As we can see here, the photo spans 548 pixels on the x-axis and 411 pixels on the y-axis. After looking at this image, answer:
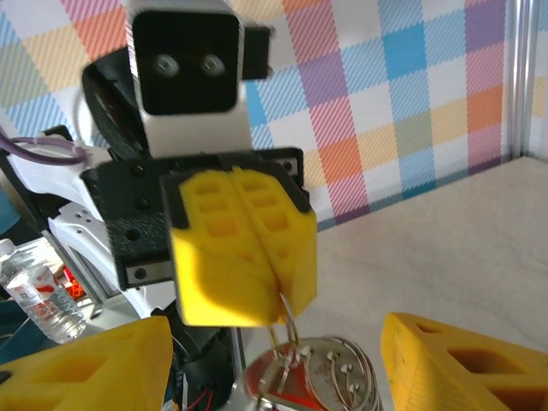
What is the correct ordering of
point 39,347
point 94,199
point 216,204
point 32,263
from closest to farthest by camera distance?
point 216,204, point 94,199, point 32,263, point 39,347

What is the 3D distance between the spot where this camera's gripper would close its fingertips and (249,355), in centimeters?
44.8

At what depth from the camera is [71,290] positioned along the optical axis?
79.2 cm

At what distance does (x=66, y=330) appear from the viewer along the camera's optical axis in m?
0.642

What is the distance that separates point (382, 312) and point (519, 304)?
17.8cm

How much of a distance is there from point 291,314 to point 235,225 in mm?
34

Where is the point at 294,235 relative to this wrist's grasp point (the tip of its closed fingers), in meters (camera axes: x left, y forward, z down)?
(-0.006, 0.016, -0.026)

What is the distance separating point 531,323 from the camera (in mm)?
422

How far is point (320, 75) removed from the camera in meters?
0.655

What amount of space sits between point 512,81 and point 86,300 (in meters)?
1.068

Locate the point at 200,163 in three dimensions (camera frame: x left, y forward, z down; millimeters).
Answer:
(32, 155, -20)

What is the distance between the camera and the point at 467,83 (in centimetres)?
72.1

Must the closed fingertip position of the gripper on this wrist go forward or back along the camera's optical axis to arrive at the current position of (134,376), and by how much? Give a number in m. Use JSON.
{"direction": "back", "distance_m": 0.021}

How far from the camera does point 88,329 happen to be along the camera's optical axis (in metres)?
0.673

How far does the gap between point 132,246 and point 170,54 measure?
85mm

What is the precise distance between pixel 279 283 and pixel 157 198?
0.269 feet

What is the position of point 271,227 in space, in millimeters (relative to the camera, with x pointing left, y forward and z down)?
(-1, 114, 7)

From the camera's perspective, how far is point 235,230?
109 mm

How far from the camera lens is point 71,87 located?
0.588 m

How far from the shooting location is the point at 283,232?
110mm

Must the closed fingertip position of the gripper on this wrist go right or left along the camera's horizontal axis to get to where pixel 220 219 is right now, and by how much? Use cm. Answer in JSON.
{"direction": "left", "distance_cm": 1.8}

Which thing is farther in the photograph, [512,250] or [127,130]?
[512,250]

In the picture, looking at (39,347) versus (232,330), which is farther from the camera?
(39,347)

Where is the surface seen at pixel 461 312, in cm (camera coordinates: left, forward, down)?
(-26.6, 46.4, 14.7)

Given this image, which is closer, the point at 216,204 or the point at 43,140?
the point at 216,204

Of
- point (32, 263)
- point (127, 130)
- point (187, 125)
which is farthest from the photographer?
point (32, 263)

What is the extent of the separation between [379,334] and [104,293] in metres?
0.590
